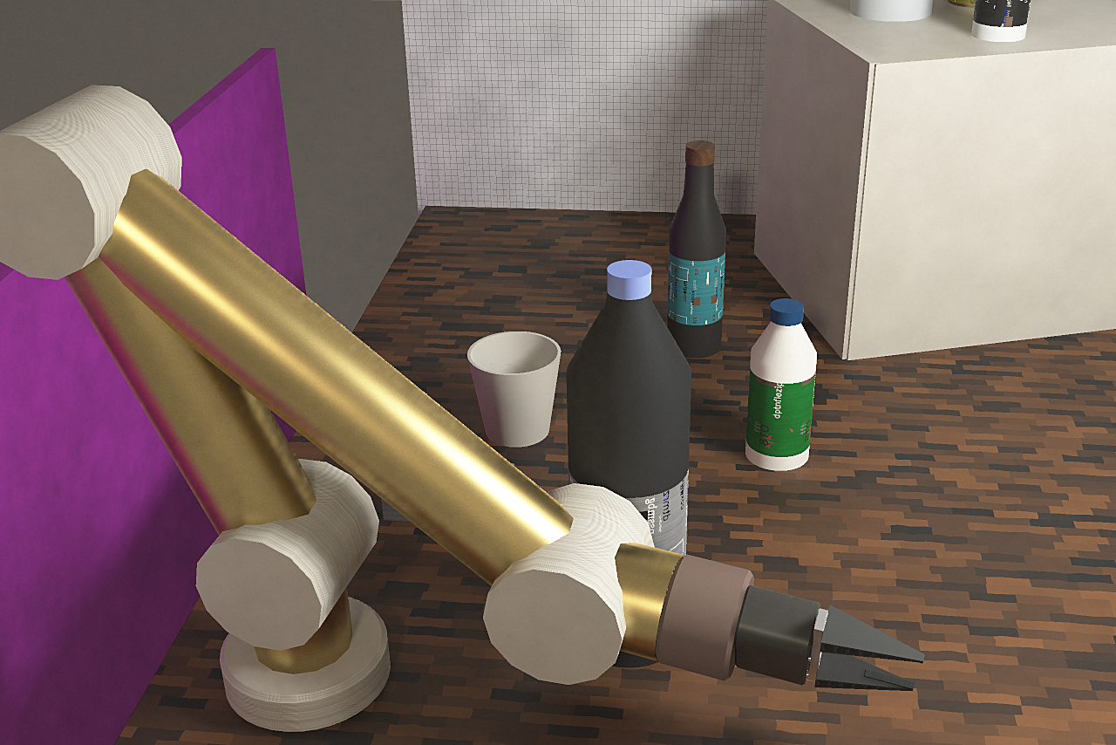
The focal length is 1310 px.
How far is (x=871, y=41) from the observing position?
1335 millimetres

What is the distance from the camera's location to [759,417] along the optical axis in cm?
121.3

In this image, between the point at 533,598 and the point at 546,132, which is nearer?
the point at 533,598

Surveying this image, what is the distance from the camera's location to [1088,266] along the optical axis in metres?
1.421

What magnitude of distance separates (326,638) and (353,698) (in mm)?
48

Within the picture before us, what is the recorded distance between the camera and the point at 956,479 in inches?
47.69

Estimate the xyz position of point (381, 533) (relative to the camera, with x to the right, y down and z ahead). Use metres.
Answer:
(-0.155, 0.142, 1.157)

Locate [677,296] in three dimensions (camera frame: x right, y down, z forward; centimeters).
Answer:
(12.7, -8.1, 140.3)

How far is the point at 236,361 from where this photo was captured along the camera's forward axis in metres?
0.833

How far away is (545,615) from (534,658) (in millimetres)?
39

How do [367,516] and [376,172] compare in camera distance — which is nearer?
[367,516]

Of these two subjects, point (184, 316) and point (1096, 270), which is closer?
point (184, 316)

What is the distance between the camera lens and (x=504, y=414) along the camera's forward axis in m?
1.254

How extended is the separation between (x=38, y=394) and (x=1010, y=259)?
98.6 centimetres

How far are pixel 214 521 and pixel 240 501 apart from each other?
0.110ft

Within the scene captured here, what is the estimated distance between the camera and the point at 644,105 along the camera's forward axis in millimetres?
1733

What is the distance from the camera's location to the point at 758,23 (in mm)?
1663
